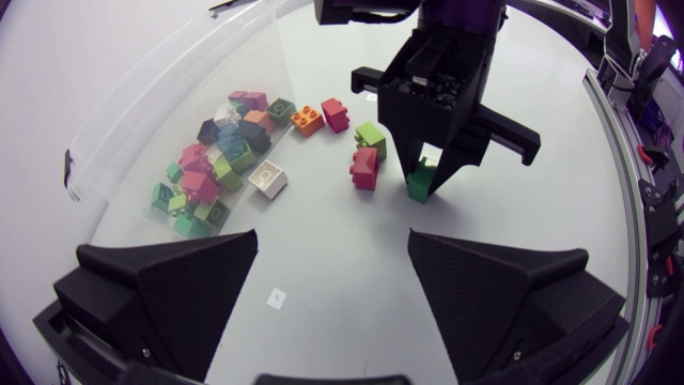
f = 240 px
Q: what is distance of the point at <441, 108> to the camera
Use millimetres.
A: The point at <441, 108> sits about 100 millimetres away.
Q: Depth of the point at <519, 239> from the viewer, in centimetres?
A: It's roughly 17.8 centimetres from the lens.
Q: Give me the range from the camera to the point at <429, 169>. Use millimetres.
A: I'd say 217 millimetres.
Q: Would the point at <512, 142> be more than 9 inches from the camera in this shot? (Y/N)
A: N.
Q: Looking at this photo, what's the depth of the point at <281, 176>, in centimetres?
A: Roughly 26.2 centimetres.
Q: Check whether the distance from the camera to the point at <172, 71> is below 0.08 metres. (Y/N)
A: N.
